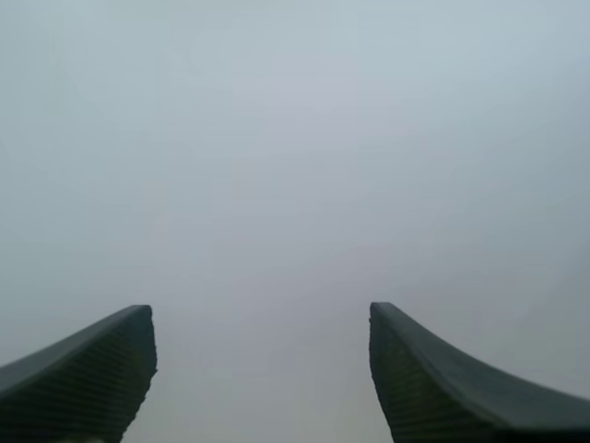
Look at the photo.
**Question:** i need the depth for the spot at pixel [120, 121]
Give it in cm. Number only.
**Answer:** 40.2

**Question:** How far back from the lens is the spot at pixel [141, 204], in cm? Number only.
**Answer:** 40.4

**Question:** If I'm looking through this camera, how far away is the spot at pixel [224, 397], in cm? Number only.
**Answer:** 41.5

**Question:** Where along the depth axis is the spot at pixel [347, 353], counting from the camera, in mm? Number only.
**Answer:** 422

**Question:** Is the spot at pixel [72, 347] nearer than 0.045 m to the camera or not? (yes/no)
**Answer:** no

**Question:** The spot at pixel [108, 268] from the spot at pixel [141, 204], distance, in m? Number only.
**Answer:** 0.076

